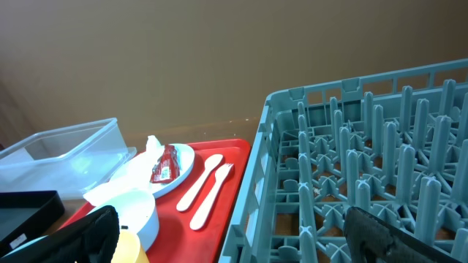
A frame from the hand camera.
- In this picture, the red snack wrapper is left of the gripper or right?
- The red snack wrapper is positioned to the gripper's left.
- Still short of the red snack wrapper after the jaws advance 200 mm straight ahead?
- yes
